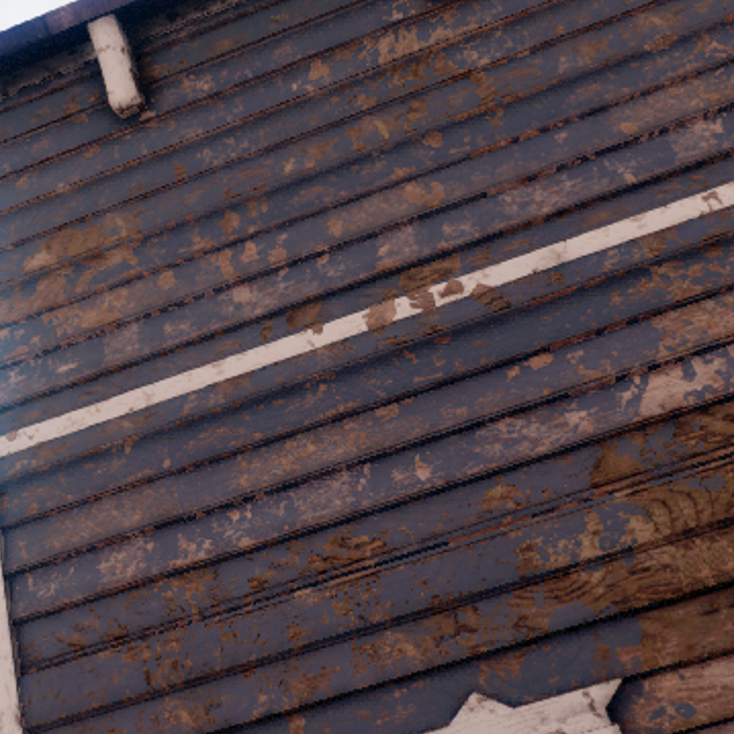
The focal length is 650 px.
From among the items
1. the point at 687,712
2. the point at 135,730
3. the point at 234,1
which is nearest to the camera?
the point at 687,712

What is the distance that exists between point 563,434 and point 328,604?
120cm

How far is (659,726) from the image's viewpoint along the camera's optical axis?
8.20 feet

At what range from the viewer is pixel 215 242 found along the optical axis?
3.19 m

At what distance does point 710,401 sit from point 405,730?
1779 mm

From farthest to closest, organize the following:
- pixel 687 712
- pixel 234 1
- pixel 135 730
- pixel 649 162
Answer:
pixel 234 1
pixel 649 162
pixel 135 730
pixel 687 712

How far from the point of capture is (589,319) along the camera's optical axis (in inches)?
112

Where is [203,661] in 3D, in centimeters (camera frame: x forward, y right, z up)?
(277, -69, -123)

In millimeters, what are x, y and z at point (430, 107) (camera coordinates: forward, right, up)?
(3186, 307, 1286)

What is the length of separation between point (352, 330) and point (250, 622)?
1.33m

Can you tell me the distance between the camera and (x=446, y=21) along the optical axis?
10.8 ft

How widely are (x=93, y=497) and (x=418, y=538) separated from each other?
4.92ft

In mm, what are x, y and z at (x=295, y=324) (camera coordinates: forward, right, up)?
(3044, -340, 208)

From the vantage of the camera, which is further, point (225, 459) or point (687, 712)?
point (225, 459)

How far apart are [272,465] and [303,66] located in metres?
2.06

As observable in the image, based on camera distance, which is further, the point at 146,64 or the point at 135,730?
the point at 146,64

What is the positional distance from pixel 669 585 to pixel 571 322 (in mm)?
1103

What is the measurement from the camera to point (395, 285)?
9.90ft

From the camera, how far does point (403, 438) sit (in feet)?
9.36

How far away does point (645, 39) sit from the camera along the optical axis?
3.09 meters

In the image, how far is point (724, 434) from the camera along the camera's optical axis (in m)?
2.69

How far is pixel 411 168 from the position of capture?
3.12 metres
